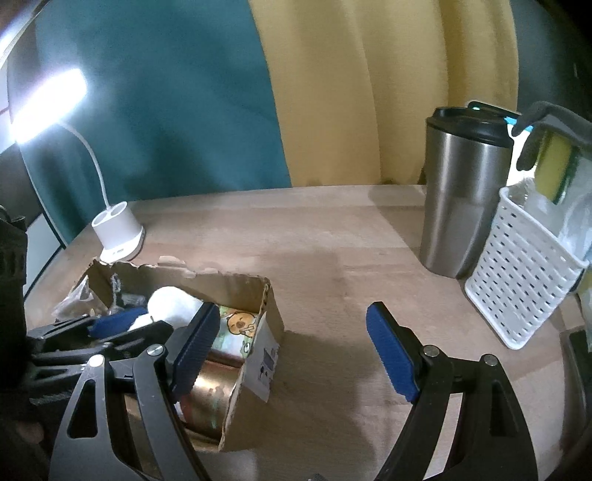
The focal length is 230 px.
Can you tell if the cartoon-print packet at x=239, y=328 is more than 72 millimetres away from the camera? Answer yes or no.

Yes

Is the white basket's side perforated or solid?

Perforated

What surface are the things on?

A light wooden tabletop

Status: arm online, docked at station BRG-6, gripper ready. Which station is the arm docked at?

Station BRG-6

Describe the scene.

A black gripper with blue pads reaches over a wooden surface, beside an open cardboard box filled with assorted items. A lit white lamp stands at the back left, and a steel tumbler and a white basket are on the right. Teal and yellow fabric hangs behind them.

